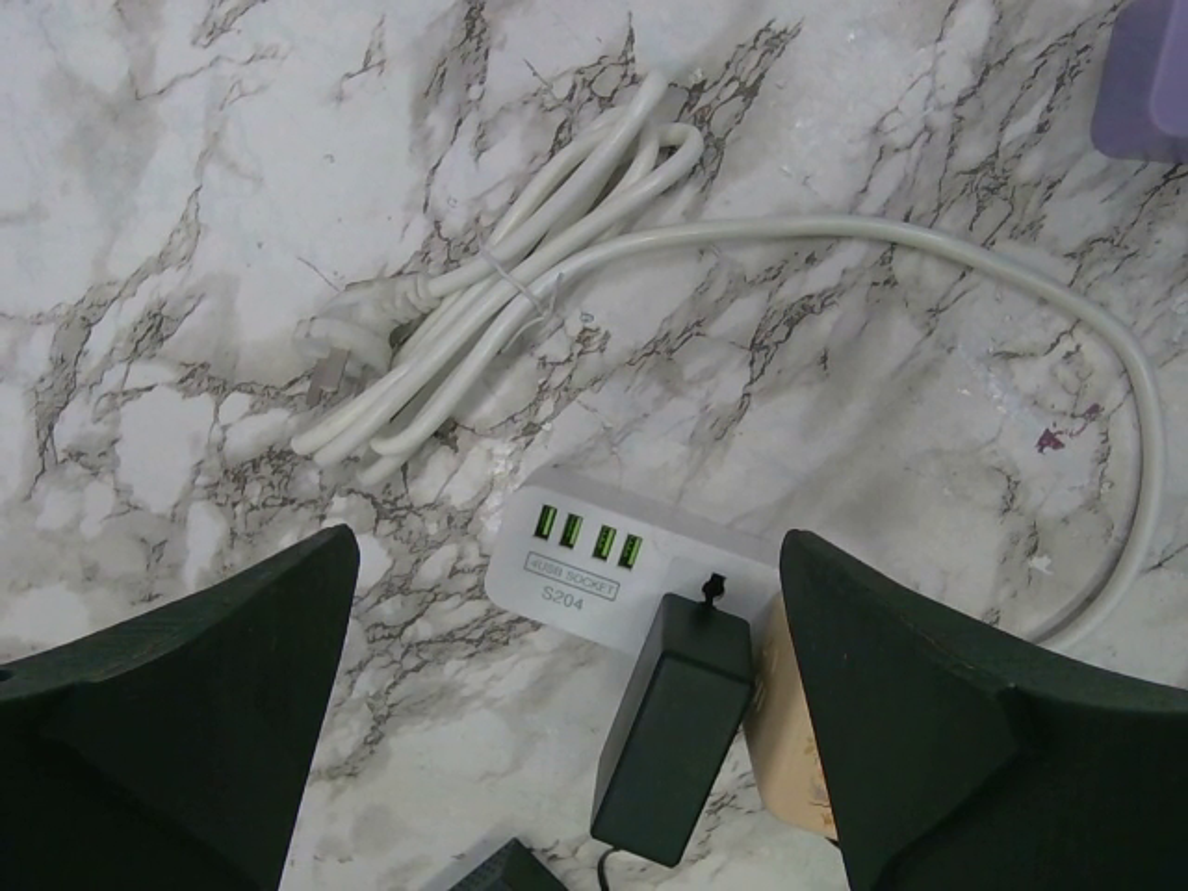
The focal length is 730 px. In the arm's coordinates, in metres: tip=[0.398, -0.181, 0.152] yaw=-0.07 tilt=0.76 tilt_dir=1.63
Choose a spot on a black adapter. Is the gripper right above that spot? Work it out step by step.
Black adapter: pixel (687, 697)
Where the gripper would land: (624, 461)
Error right in the image ≈ 0.025 m
Error up in the image ≈ -0.059 m
Image right, in the arm's axes = (cos(yaw), sin(yaw)) = (cos(-0.07), sin(-0.07)) = (0.998, -0.070)
Image up, in the arm's axes = (-sin(yaw), cos(yaw)) = (0.070, 0.998)
Move = error right × image right + error up × image up = 0.025 × (0.998, -0.070) + (-0.059) × (0.070, 0.998) = (0.021, -0.061) m
Target = tip + move = (0.398, -0.181) + (0.021, -0.061) = (0.419, -0.242) m
Distance to move = √(0.021² + (-0.061)²) = 0.065 m
Lined up (within 0.02 m)? 0.065 ≥ 0.02, so no
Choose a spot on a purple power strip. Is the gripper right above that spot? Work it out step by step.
Purple power strip: pixel (1140, 121)
Where the gripper would land: (624, 461)
Error right in the image ≈ 0.160 m
Error up in the image ≈ 0.110 m
Image right, in the arm's axes = (cos(yaw), sin(yaw)) = (cos(-0.07), sin(-0.07)) = (0.998, -0.070)
Image up, in the arm's axes = (-sin(yaw), cos(yaw)) = (0.070, 0.998)
Move = error right × image right + error up × image up = 0.160 × (0.998, -0.070) + 0.110 × (0.070, 0.998) = (0.167, 0.099) m
Target = tip + move = (0.398, -0.181) + (0.167, 0.099) = (0.565, -0.082) m
Distance to move = √(0.167² + 0.099²) = 0.194 m
Lined up (within 0.02 m)? 0.194 ≥ 0.02, so no
